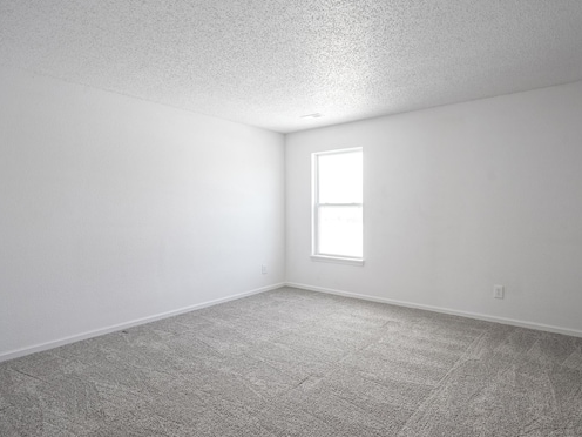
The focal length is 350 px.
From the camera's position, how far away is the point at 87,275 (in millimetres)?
3632

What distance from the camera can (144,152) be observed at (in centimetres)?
407

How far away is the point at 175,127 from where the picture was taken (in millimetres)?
4323

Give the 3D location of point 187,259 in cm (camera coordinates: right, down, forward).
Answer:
(-125, 50, 445)

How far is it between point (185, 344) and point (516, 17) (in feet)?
11.9

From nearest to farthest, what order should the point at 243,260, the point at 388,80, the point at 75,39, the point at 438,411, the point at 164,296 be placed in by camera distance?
the point at 438,411 → the point at 75,39 → the point at 388,80 → the point at 164,296 → the point at 243,260

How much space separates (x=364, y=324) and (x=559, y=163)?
8.29 ft

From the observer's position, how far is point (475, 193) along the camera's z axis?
3750mm

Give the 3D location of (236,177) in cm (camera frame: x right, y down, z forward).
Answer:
(-74, -56, 500)

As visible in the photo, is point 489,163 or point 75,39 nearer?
point 75,39

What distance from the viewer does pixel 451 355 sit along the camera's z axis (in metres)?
2.84

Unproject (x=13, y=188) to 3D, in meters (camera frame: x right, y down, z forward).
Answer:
(-2.32, -0.25, 3.22)

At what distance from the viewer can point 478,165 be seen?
3.73 m

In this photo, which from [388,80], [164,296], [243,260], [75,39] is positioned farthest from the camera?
[243,260]

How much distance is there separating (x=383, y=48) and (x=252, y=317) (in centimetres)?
302

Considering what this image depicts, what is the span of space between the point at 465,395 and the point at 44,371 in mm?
3094

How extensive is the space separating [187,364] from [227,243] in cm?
215

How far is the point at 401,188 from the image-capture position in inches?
171

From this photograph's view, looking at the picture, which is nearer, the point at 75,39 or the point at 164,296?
the point at 75,39

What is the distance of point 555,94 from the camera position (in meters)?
3.24

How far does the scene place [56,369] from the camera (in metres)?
2.91

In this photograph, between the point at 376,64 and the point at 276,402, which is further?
the point at 376,64

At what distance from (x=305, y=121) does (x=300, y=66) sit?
1.85m
